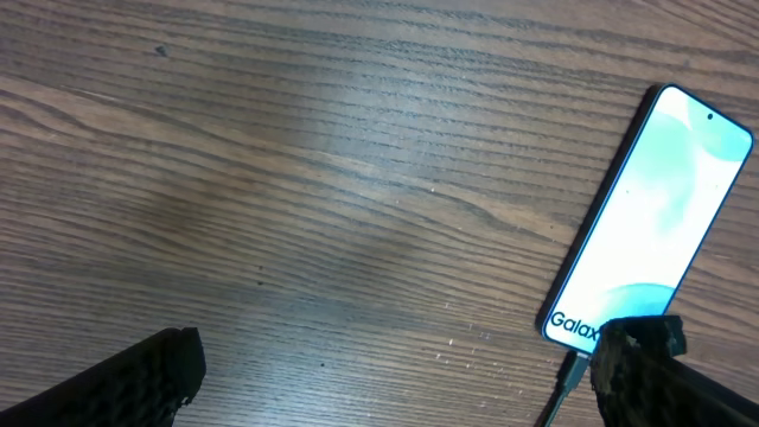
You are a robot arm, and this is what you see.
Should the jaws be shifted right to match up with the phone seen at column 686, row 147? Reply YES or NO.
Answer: YES
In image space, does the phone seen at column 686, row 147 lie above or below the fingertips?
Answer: above
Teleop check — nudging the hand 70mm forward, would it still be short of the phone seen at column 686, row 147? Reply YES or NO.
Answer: YES
